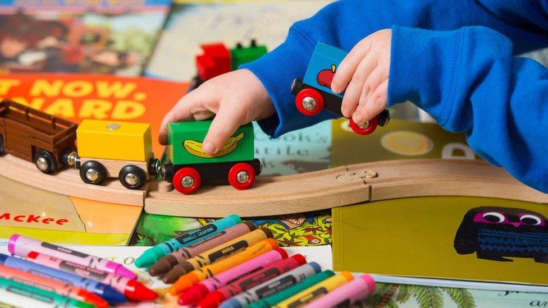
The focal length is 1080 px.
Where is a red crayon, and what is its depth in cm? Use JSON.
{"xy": [96, 275], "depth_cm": 66.7}
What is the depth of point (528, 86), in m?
0.71
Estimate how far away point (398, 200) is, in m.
0.79
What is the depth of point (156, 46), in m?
1.07
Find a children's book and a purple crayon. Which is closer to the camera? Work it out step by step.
Children's book: pixel (396, 142), depth ≈ 89.0 cm
Purple crayon: pixel (65, 254), depth ≈ 68.6 cm
Comparison: 68.6 < 89.0
Closer to the camera: purple crayon
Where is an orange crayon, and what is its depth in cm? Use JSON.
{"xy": [221, 265], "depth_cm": 68.0}
